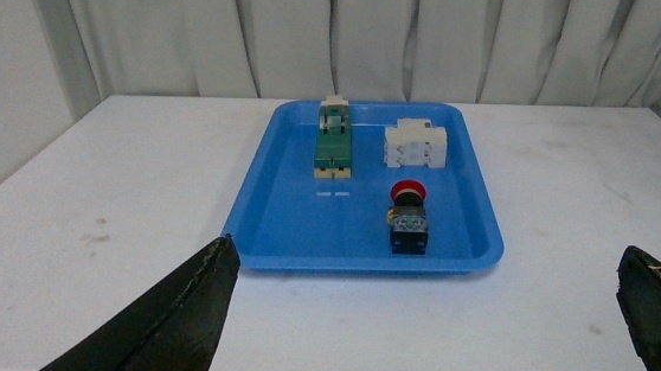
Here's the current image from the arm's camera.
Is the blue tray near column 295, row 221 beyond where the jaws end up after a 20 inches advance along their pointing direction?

nope

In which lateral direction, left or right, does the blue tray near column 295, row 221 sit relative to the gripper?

In the photo, the blue tray near column 295, row 221 is found to the left of the gripper.

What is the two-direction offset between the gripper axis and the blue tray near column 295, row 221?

The alignment correction needed for the blue tray near column 295, row 221 in the gripper's own frame is 3.8 inches to the left and 10.0 inches down.

